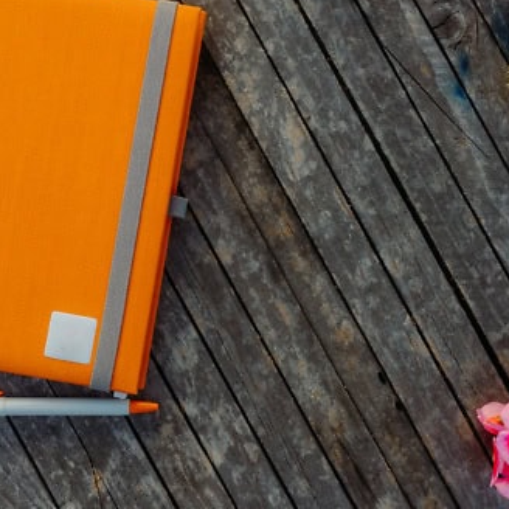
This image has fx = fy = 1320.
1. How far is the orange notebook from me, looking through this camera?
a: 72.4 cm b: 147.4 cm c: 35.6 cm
a
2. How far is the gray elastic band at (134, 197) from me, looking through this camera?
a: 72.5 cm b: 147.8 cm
a
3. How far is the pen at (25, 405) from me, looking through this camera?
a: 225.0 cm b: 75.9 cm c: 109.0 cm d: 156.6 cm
b
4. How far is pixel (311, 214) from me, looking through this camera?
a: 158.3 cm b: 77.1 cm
b
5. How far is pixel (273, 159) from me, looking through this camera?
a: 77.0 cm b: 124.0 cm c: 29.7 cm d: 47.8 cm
a
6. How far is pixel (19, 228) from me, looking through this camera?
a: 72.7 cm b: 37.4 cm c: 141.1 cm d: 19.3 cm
a
